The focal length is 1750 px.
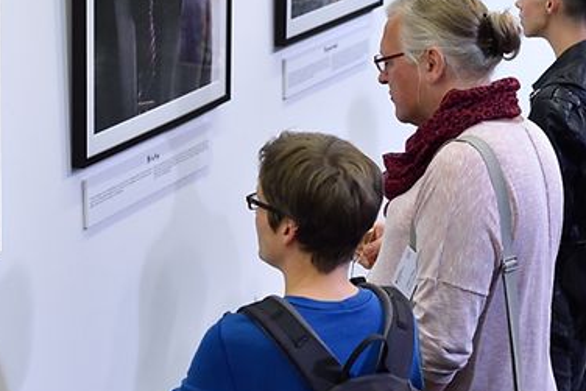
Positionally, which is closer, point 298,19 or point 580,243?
point 580,243

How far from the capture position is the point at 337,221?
3320 millimetres

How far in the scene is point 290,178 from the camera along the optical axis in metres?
3.34

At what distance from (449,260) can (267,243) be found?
0.58m

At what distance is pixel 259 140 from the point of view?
239 inches

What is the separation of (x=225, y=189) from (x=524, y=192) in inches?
84.3

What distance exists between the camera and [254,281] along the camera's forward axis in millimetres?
6234

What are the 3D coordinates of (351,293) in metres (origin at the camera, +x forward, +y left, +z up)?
(3.38, -0.11, -0.19)

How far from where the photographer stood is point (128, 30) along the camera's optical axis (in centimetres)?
498

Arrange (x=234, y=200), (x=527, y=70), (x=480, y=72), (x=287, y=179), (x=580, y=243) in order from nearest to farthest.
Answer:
(x=287, y=179) → (x=480, y=72) → (x=580, y=243) → (x=234, y=200) → (x=527, y=70)

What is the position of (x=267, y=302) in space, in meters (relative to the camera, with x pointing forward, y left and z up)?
(3.27, 0.05, -0.20)

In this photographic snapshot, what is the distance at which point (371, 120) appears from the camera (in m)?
7.12

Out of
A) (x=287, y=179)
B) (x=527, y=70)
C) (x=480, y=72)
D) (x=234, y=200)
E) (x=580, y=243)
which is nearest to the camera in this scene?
(x=287, y=179)

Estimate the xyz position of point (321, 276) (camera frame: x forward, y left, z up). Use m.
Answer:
(3.35, -0.06, -0.15)

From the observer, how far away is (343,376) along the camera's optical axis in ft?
10.6

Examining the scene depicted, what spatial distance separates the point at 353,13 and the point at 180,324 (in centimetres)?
158

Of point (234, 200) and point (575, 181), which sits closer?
point (575, 181)

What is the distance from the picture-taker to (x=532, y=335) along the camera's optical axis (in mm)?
4036

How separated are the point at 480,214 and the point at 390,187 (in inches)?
11.3

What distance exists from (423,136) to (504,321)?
0.46 m

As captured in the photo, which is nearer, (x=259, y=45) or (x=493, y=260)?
(x=493, y=260)

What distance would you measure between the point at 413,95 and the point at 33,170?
45.5 inches

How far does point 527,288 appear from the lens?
395 centimetres
